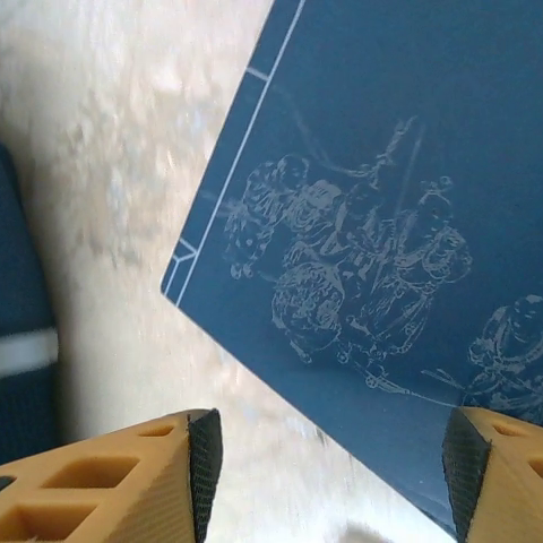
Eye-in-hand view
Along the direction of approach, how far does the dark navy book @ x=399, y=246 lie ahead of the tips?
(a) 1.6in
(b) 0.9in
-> (b)
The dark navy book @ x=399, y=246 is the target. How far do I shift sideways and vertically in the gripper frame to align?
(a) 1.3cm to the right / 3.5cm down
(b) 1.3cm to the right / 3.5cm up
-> (b)
